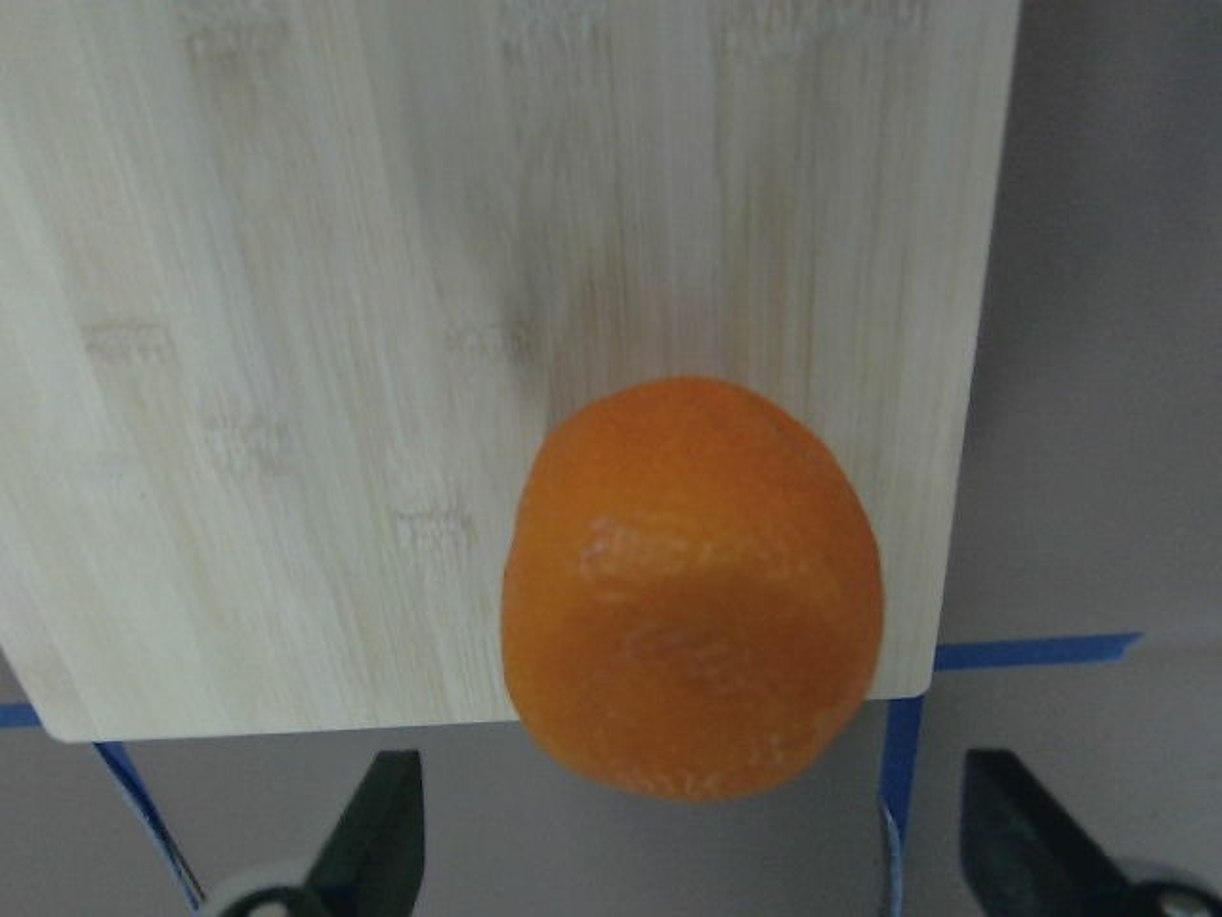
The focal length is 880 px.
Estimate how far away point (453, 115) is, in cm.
15.1
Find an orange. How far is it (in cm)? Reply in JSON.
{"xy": [694, 597], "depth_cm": 13.2}
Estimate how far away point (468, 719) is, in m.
0.23
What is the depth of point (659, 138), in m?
0.15
